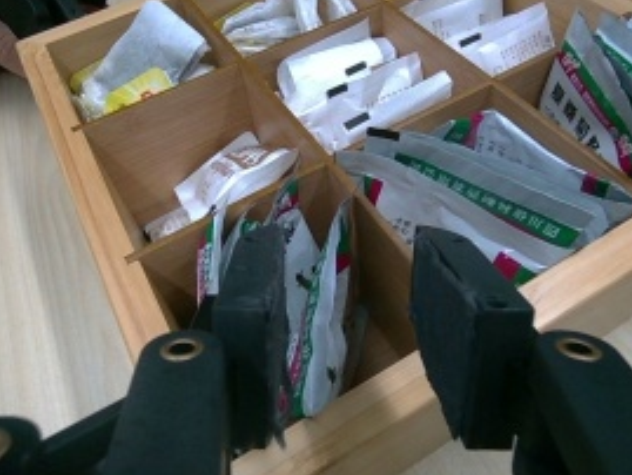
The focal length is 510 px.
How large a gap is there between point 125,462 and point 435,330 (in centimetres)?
5.5

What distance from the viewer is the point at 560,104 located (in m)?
0.191

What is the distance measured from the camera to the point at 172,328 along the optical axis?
14.9 cm

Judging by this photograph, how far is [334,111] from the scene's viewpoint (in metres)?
0.200

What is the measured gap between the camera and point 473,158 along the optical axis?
0.514ft

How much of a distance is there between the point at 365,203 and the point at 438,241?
63 millimetres

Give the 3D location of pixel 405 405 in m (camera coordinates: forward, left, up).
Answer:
(0.121, -0.021, -0.040)

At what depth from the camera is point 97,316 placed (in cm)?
22.6

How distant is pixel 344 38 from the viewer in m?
0.224

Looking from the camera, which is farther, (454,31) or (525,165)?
(454,31)

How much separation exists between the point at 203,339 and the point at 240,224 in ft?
0.287

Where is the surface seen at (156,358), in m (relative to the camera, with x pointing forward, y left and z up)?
(0.066, 0.021, -0.016)

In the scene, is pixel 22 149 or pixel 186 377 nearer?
pixel 186 377

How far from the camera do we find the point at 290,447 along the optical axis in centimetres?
11.7

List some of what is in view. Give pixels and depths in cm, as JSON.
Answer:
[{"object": "tea box", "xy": [630, 257], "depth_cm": 14.0}]

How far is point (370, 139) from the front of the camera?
6.40 inches

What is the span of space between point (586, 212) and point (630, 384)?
94 mm

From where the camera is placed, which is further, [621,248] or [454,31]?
[454,31]
